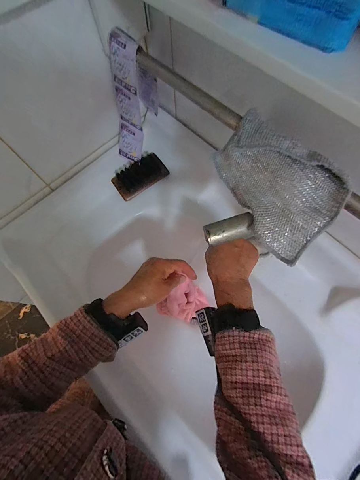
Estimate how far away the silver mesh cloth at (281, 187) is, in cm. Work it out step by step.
Opposite edges: (224, 145), (328, 227)
Physical size ≈ 15.7 cm
Apparent size = √((328 − 224)² + (227 − 145)²) = 132 px
Focal length ≈ 230 px
Distance from the camera = focal length × physical size ÷ apparent size = 230 × 15.7 ÷ 132 = 27.4 cm
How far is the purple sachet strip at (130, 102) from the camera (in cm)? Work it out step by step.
Opposite edges: (119, 28), (133, 161)
Physical size ≈ 26.7 cm
Apparent size = √((133 − 119)² + (161 − 28)²) = 134 px
Distance from the camera = focal length × physical size ÷ apparent size = 230 × 26.7 ÷ 134 = 45.8 cm
